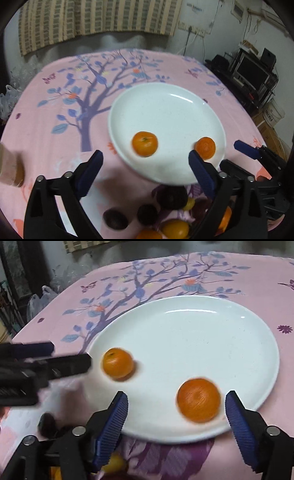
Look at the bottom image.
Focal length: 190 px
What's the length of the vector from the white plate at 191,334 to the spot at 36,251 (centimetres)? It's about 164.9 cm.
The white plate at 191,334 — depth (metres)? Estimated at 0.276 m.
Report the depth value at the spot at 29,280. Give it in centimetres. The spot at 29,280 sits about 126.4 cm away.
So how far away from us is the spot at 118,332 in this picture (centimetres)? 30.3 cm.
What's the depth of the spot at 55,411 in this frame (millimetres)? I'd estimate 245 mm.
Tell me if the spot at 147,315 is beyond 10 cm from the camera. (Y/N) Y
